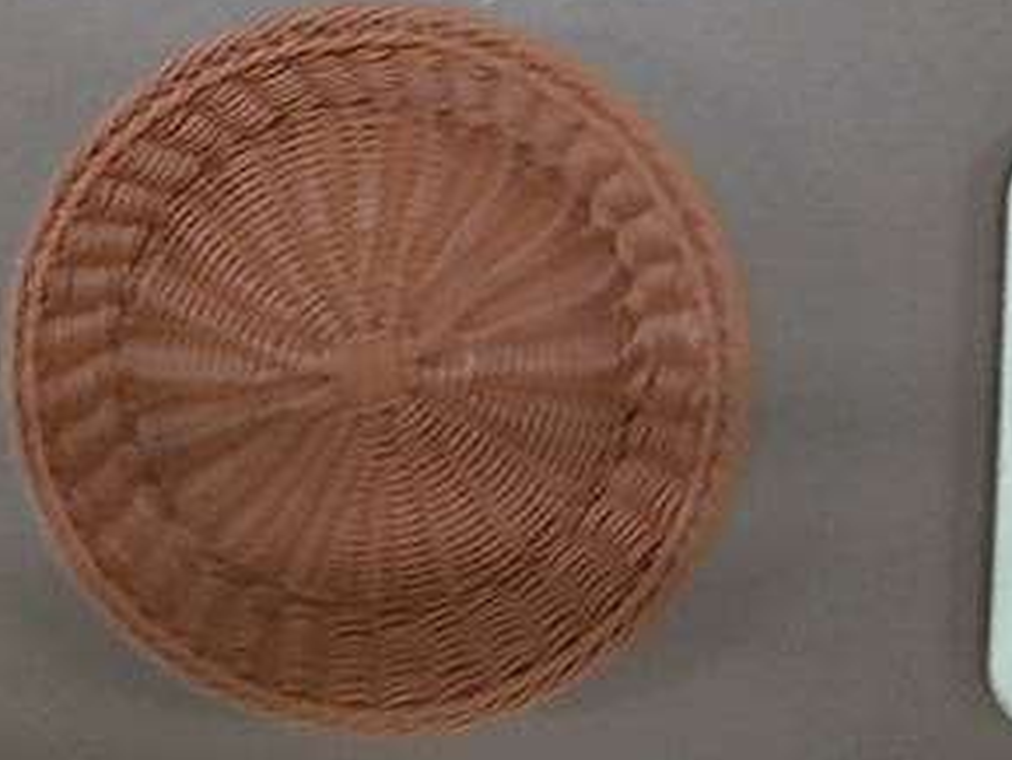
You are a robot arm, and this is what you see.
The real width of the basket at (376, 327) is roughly 0.29 metres.
